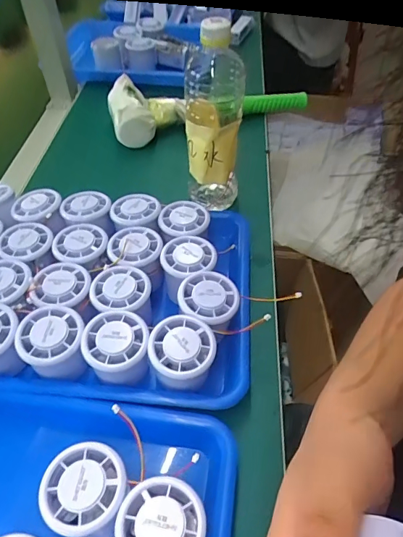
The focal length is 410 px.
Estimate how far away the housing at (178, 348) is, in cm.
35.8
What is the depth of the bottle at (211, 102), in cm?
47.6
